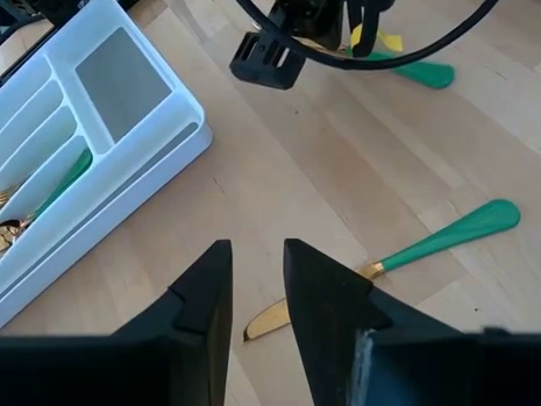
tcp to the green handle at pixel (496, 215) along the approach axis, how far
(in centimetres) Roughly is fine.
approximately 16 centimetres
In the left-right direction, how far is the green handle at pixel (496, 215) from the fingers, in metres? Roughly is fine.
0.19 metres right
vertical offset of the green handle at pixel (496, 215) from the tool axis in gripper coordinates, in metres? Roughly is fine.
0.05 metres down
